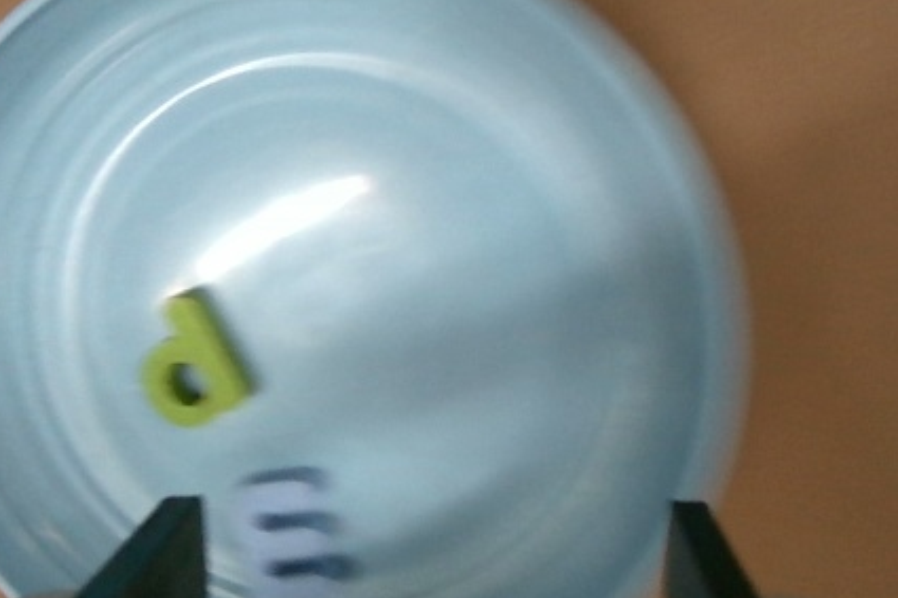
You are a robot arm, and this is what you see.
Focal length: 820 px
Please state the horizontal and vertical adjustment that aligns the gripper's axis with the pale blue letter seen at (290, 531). left by 4.2 centimeters; down by 2.1 centimeters
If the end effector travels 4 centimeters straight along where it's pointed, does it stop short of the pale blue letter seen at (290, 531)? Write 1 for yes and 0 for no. 1
